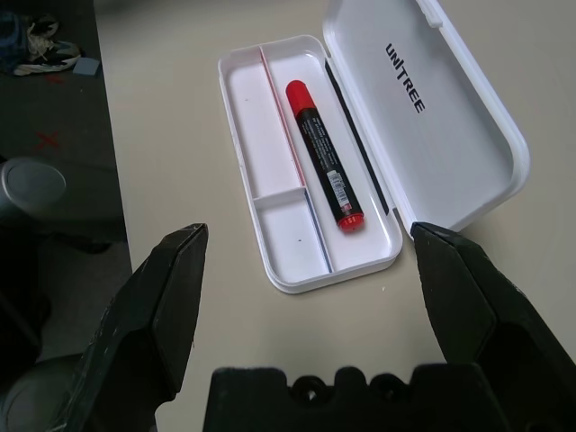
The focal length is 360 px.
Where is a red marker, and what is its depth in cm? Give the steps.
Location: (324, 153)
Edges: (312, 161), (336, 152)
Span in the image = sqrt((336 - 312)^2 + (161 - 152)^2) = 26 px
Physical span ≈ 1.7 cm
Distance from the camera = focal length * physical span / span in the image = 360 * 1.7 / 26 = 23.5 cm
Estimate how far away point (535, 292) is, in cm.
21.5
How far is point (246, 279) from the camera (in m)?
0.226
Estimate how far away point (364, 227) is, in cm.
23.2
